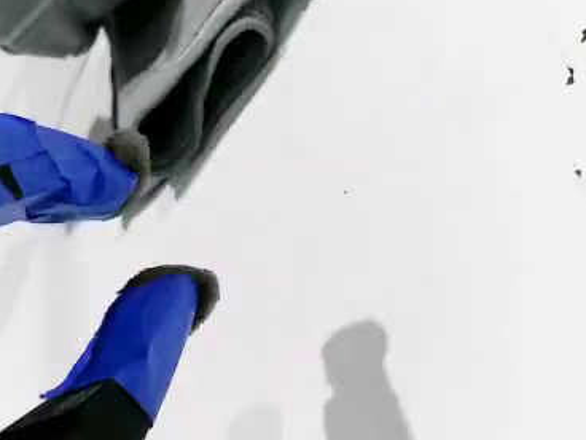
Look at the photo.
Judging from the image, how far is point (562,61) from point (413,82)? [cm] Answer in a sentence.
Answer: In the real scene, point (562,61) and point (413,82) are separated by 3.5 cm, point to point.
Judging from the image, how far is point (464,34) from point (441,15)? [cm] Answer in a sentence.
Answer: In the real scene, point (464,34) and point (441,15) are separated by 0.9 cm, point to point.
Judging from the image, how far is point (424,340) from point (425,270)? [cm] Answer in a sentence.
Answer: In the real scene, point (424,340) and point (425,270) are separated by 1.4 cm, point to point.
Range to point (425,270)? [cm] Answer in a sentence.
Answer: Point (425,270) appears at a camera distance of 14.2 cm.
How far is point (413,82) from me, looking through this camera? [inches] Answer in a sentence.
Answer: The depth of point (413,82) is 6.2 in.
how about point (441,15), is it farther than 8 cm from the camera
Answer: Yes.
